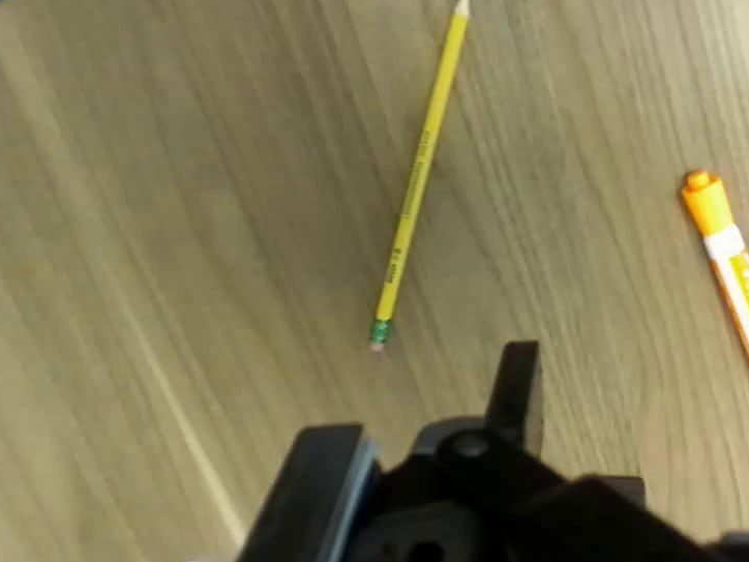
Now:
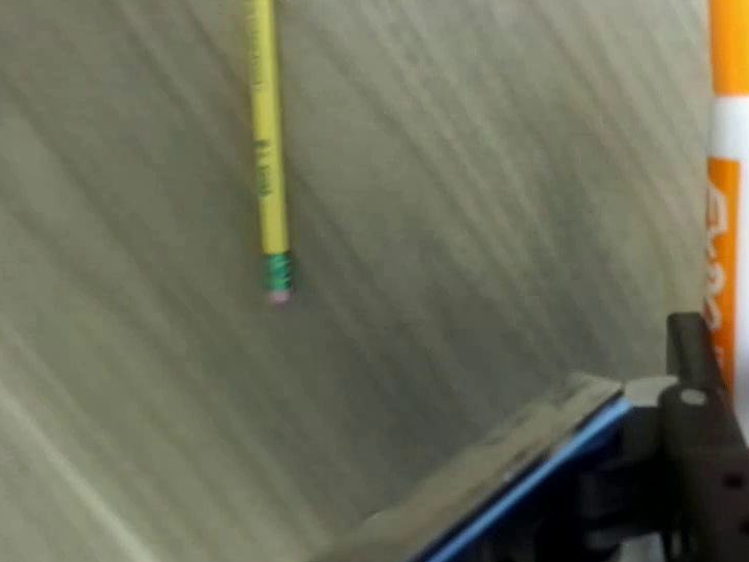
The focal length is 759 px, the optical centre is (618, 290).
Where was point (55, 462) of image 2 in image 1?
[177, 417]
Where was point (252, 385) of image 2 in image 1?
[339, 397]
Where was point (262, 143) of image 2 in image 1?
[396, 250]
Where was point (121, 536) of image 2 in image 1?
[210, 478]
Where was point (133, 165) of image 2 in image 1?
[300, 238]
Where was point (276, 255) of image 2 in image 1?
[383, 320]
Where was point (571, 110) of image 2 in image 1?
[610, 275]
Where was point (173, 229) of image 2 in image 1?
[314, 284]
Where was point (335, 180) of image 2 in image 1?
[438, 280]
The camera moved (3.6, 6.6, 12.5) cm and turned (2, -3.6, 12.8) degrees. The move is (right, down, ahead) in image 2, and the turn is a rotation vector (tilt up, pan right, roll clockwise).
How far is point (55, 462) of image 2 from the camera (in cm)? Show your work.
Match in image 1: (177, 417)
Lens distortion: small
With the camera's turn undone = (177, 417) rotated by (-2, 3.6, -12.8) degrees = (275, 527)
Shift in x = 275 - 55 = 220 px
Pixels from centre = 275 - 618 = -343 px
Depth = (focal length * move right - pixels from centre * move ahead) / shift = (759 * 3.6 - (-343) * 12.5) / 220 = (2732.4 - (-4287.5)) / 220 = 7019.9 / 220 = 31.9 cm
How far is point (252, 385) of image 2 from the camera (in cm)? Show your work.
Match in image 1: (339, 397)
Lens distortion: small
With the camera's turn undone = (339, 397) rotated by (-2, 3.6, -12.8) degrees = (423, 475)
Shift in x = 423 - 252 = 171 px
Pixels from centre = 423 - 618 = -195 px
Depth = (focal length * move right - pixels from centre * move ahead) / shift = (759 * 3.6 - (-195) * 12.5) / 171 = (2732.4 - (-2437.5)) / 171 = 5169.9 / 171 = 30.2 cm
